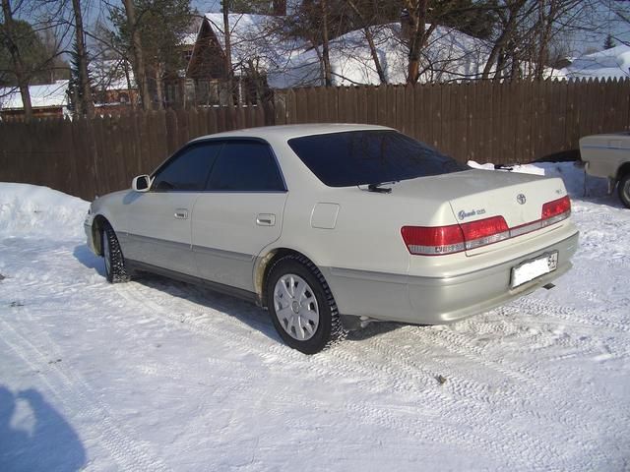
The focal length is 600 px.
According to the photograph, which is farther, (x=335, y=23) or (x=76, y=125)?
(x=335, y=23)

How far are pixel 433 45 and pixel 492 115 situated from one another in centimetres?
473

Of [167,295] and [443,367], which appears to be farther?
[167,295]

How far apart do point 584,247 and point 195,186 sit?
173 inches

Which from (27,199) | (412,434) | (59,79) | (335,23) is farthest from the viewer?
(59,79)

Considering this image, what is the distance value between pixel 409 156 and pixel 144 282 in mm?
3330

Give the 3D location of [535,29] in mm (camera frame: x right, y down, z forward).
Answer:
(5461, -5120, 14773)

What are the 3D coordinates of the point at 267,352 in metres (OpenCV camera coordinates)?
(-0.34, 0.84, 4.29)

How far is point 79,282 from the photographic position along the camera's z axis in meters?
6.45

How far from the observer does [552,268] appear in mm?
4090

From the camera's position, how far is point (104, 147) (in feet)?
37.8

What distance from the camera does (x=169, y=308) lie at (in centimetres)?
543

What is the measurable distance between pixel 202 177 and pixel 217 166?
196 mm

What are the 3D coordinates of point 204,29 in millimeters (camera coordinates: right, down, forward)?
(-4237, -7890, 22875)

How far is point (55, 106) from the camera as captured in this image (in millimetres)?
43062

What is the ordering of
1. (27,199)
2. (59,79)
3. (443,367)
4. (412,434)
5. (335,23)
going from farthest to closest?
(59,79), (335,23), (27,199), (443,367), (412,434)

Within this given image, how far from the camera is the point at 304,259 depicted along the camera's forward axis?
13.2 feet

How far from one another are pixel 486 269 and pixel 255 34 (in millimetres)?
13835

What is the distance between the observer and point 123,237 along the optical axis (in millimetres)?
6016

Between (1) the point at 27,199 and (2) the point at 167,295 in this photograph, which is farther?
(1) the point at 27,199

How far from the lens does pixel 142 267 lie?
588cm

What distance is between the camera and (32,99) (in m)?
45.2

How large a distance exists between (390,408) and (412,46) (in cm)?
1178
